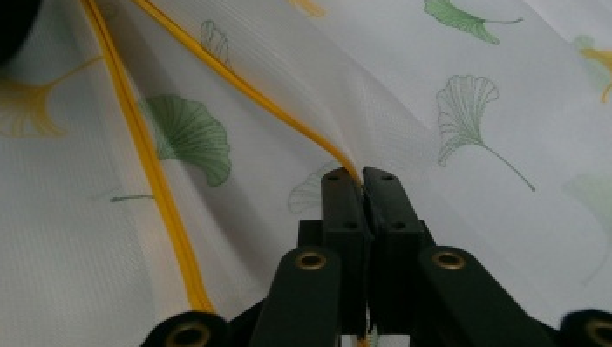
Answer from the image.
Point <461, 272> vs point <269, 248>, which is nearer the lens? Answer in a sentence.
Answer:
The closer one is point <461, 272>.
From the viewpoint of this shot, is point <278, 244> under 340 mm away?
Answer:
yes
I'd like the distance from the camera to point <163, 246>. No need to be exact. Tell me briefly.
Answer:
129 mm from the camera.
Compute the depth of point <302, 157> in camera coordinates. No need to be exact. Answer in a sentence.
Answer:
Point <302, 157> sits about 160 mm away.
